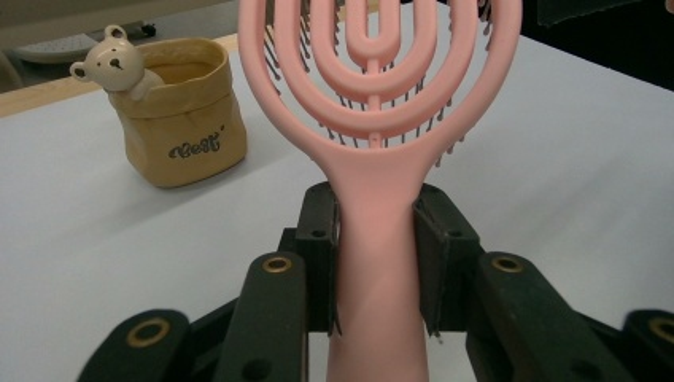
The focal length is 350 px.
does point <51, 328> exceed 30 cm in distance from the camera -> No
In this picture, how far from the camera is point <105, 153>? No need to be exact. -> 28 cm
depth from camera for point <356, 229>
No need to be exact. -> 8 cm
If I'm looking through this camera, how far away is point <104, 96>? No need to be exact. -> 33 cm
